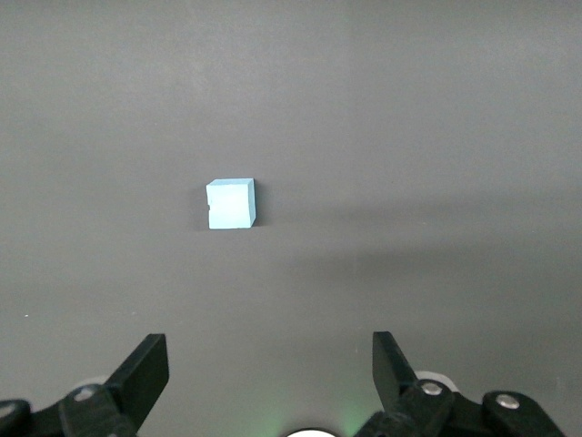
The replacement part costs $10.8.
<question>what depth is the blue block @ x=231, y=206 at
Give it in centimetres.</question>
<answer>48.6</answer>
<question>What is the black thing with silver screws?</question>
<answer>It is the robot's gripper.</answer>
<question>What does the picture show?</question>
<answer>A small pale blue block sits on a plain grey surface, with black gripper fingers at the bottom edge.</answer>
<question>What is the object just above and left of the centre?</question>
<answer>It is a small pale blue block.</answer>
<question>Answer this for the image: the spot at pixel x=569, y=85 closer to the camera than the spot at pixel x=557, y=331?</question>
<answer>yes</answer>
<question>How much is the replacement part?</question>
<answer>It costs $10.8.</answer>
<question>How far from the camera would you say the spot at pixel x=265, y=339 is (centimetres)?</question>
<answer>61.1</answer>
